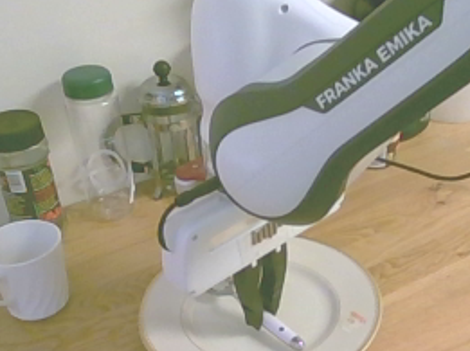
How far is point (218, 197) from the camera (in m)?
0.609
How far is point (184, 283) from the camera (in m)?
0.612
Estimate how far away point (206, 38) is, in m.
0.524
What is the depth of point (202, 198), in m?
0.598
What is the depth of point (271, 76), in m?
0.472
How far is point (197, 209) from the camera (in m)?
0.596
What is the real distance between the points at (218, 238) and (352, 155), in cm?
22.2
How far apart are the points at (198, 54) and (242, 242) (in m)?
0.173
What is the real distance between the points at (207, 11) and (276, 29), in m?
0.052
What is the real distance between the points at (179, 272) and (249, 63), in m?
0.191
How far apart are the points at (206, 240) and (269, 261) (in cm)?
11.0
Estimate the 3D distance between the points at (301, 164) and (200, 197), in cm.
17.7
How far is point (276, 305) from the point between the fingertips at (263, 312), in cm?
1.8
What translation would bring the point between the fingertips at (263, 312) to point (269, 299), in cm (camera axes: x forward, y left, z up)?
-1.3, -0.6, 1.4
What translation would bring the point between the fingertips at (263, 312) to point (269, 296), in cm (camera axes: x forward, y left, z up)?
-1.6, -0.6, 1.8
